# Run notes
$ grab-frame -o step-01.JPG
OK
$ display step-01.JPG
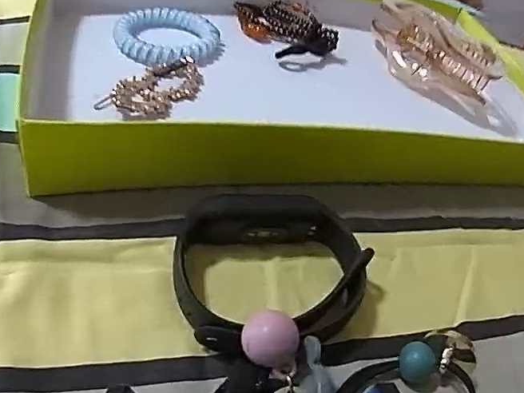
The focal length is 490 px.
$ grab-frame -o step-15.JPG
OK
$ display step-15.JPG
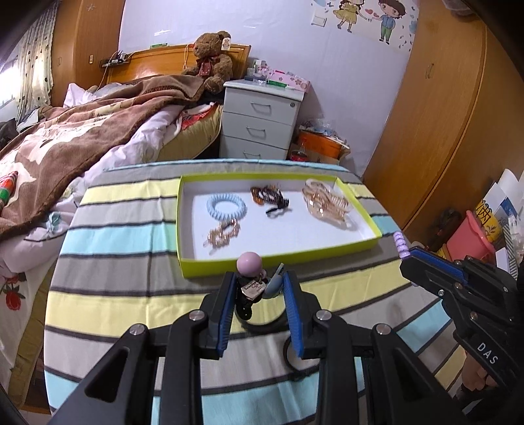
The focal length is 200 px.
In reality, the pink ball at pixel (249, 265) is 0.6 inches wide.
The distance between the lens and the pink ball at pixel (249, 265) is 4.3 inches.
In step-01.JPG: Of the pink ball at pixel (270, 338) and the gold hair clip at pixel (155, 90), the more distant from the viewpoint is the gold hair clip.
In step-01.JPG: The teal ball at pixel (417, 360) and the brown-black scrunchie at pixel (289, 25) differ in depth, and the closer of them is the teal ball.
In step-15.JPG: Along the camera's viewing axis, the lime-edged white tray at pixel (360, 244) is 9.7 inches out.
